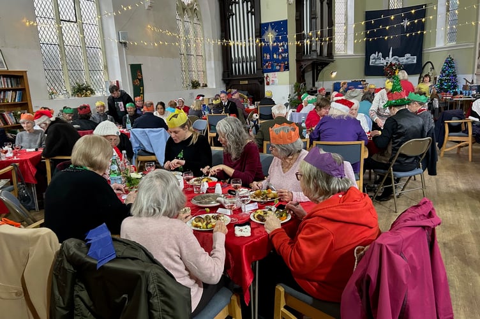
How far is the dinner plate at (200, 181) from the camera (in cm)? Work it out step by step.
Edge pixels: (187, 182), (217, 181)
Actual span ≈ 23.9 cm
Span in the image = √((217 − 187)² + (182 − 181)²) = 30 px
Focal length ≈ 340 px
Depth = focal length × actual span / span in the image = 340 × 23.9 / 30 = 270.9 cm
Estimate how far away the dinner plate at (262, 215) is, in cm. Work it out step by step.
Edge pixels: (249, 216), (291, 216)
Actual span ≈ 24.1 cm
Span in the image = 291 − 249 = 42 px
Depth = focal length × actual span / span in the image = 340 × 24.1 / 42 = 195.1 cm
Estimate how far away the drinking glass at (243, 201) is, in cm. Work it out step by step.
Edge pixels: (241, 188), (245, 213)
Actual span ≈ 16.3 cm
Span in the image = √((245 − 241)² + (213 − 188)²) = 25 px
Depth = focal length × actual span / span in the image = 340 × 16.3 / 25 = 221.7 cm
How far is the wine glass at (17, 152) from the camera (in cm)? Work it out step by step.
Edge pixels: (16, 144), (16, 159)
Actual span ≈ 20.0 cm
Span in the image = 159 − 144 = 15 px
Depth = focal length × actual span / span in the image = 340 × 20.0 / 15 = 453.3 cm
